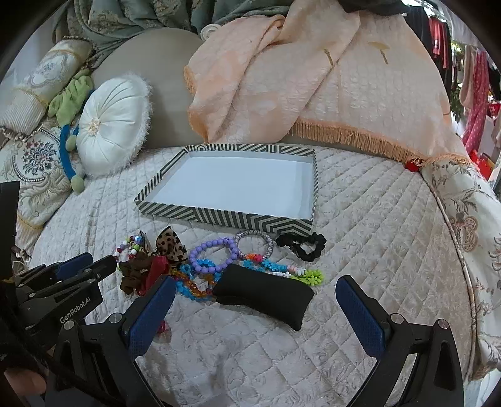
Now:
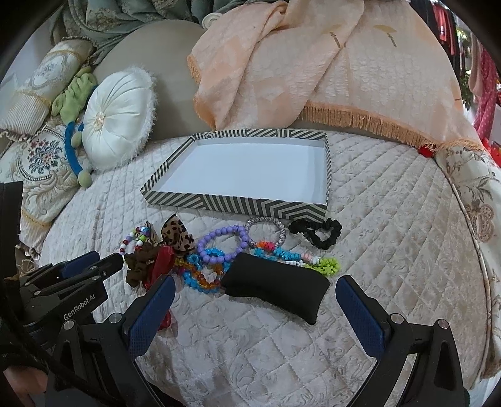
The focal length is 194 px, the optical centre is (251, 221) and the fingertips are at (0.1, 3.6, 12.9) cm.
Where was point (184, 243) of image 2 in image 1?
[178, 253]
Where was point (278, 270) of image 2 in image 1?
[266, 280]
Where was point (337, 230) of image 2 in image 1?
[322, 244]
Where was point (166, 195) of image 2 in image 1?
[159, 206]
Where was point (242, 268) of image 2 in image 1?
[232, 278]
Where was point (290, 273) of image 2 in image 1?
[277, 283]
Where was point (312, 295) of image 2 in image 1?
[297, 304]
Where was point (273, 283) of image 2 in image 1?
[261, 292]
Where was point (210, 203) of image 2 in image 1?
[202, 215]
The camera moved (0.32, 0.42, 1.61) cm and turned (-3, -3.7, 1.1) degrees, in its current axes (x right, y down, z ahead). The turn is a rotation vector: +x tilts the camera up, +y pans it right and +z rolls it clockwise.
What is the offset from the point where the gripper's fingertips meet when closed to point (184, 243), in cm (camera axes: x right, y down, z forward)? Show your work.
In image 1: (178, 253)
Lens distortion: small
With the camera's turn undone = (178, 253) rotated by (3, 3.7, -1.1) degrees = (193, 243)
Parallax in x = 193 - 184 = 9 px, too small to triangulate
Depth by eye ~ 22.4 cm
Right of the camera ~ -8.1 cm
Down from the camera ~ 2.6 cm
Offset = (right, down, depth) - fingertips = (-8.1, 2.6, 22.4) - (0.1, 3.6, 12.9) = (-8.2, -1.0, 9.5) cm
Between the fingers? no
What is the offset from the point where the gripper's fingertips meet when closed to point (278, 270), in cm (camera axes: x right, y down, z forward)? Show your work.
In image 1: (266, 280)
Lens distortion: small
With the camera's turn undone = (266, 280) rotated by (3, 3.7, -1.1) degrees = (279, 269)
Parallax in x = 279 - 278 = 1 px, too small to triangulate
Depth by eye ~ 19.3 cm
Right of the camera = (x - centre x) * depth / focal length = (278 - 251) * 19.3 / 194 = 2.7 cm
Down from the camera = (y - centre y) * depth / focal length = (270 - 221) * 19.3 / 194 = 4.9 cm
Offset = (right, down, depth) - fingertips = (2.7, 4.9, 19.3) - (0.1, 3.6, 12.9) = (2.6, 1.3, 6.4) cm
Between the fingers? no
